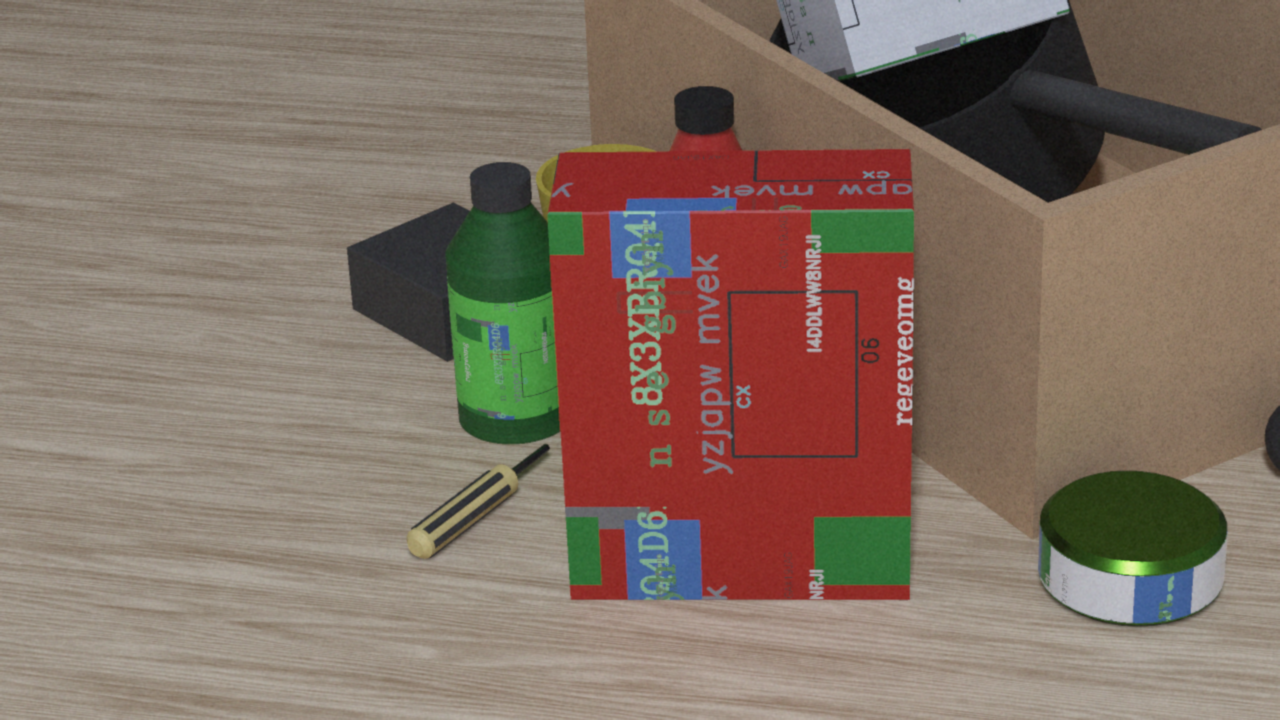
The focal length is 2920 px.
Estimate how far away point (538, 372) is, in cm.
145.8
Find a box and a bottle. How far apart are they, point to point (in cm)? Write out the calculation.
Box: at (735, 372), depth ≈ 128.7 cm
Bottle: at (503, 312), depth ≈ 143.7 cm
Gap across the image ≈ 11.3 cm
Depth gap = 143.7 - 128.7 = 15.0 cm
Distance = sqrt(gap across the image^2 + depth gap^2) = sqrt(11.3^2 + 15.0^2) = 18.8 cm
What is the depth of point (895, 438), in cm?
129.9
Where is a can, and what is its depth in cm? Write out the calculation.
Location: (1132, 548)
Opposite edges: (1039, 541), (1225, 555)
Size in pixels = sqrt((1225 - 1039)^2 + (555 - 541)^2) = 187 px
Real size ≈ 8.3 cm
Depth = focal length * real size / size in pixels = 2920 * 8.3 / 187 = 129.6 cm
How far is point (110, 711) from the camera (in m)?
1.292
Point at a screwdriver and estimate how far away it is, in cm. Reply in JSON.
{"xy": [467, 507], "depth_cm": 140.0}
